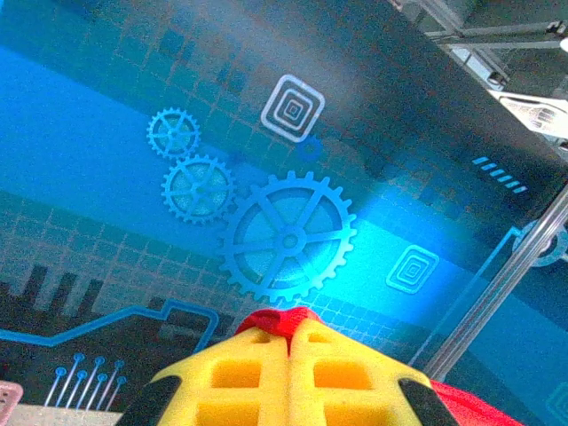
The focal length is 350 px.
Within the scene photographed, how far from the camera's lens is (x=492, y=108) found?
27.36 inches

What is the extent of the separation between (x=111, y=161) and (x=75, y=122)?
2.74 inches

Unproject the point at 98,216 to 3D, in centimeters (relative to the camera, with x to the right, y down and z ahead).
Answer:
(-29.7, 0.6, 55.0)

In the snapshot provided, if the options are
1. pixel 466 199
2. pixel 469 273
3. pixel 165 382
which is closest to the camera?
pixel 165 382

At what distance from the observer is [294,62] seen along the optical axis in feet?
1.801

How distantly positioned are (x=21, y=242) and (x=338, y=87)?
56.6cm

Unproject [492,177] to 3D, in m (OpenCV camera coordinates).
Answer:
(0.466, -0.079, 0.767)

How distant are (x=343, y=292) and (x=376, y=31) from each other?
52.2 centimetres

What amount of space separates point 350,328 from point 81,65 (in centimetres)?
74.1

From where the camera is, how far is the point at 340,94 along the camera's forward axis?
0.593 meters

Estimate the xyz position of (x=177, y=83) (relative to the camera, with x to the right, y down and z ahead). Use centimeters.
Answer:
(-15.8, -19.1, 50.9)

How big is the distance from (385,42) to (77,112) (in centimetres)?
49.5

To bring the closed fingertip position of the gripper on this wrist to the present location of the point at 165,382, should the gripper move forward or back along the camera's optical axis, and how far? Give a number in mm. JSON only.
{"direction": "back", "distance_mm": 32}

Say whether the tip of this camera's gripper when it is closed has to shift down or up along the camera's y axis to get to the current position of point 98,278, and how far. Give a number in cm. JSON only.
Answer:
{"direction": "down", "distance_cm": 7.9}

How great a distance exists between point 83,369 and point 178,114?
1.688ft

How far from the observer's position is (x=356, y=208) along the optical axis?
2.284 feet

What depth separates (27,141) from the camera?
1.571 ft

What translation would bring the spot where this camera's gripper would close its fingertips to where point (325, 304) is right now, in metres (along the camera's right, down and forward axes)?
(0.091, 0.173, 0.682)

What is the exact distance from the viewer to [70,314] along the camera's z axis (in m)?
0.600

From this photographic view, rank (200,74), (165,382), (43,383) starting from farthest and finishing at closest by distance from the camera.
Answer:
(43,383)
(200,74)
(165,382)

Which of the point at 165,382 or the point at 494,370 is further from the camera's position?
the point at 494,370

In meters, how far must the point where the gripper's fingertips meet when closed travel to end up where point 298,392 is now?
0.034

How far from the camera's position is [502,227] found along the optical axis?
0.839 m

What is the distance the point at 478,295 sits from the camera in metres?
0.921

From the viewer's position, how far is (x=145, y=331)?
0.660 m

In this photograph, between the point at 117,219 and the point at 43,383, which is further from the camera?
the point at 43,383

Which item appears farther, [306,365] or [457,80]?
[457,80]
